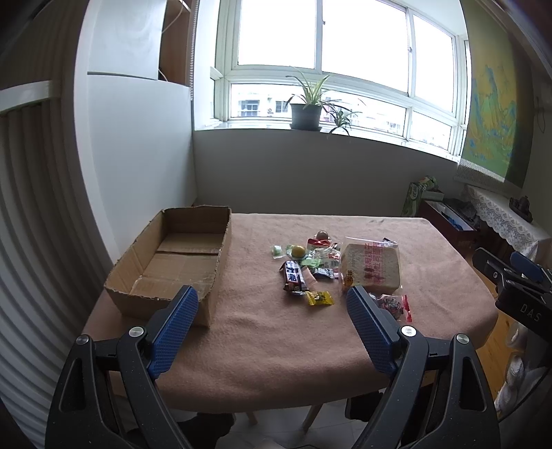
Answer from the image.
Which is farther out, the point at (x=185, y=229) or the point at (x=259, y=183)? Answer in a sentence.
The point at (x=259, y=183) is further.
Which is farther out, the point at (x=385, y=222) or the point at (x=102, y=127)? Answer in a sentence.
The point at (x=385, y=222) is further.
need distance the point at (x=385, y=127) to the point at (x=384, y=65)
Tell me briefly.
Approximately 58.4 centimetres.
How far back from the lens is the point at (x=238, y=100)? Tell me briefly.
Approximately 140.2 centimetres.
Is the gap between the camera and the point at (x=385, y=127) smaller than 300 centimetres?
Yes
